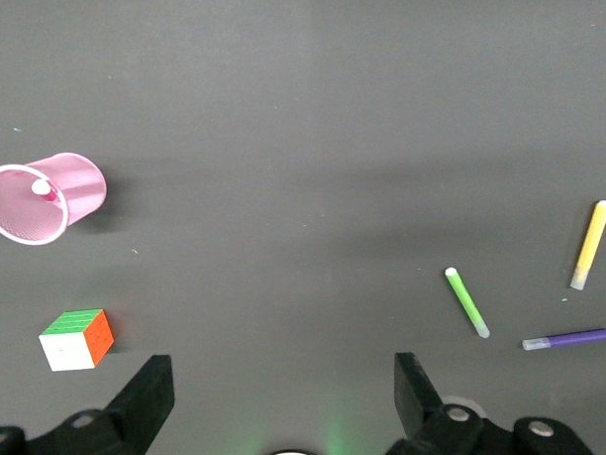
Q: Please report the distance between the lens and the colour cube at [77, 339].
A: 52.0 centimetres.
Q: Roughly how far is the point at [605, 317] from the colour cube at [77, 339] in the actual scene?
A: 77.3 centimetres.
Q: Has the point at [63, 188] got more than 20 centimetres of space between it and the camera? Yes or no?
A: Yes.
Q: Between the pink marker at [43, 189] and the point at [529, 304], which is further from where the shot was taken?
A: The point at [529, 304].
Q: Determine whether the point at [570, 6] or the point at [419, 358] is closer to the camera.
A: The point at [570, 6].
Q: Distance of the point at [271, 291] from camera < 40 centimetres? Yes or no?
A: No.
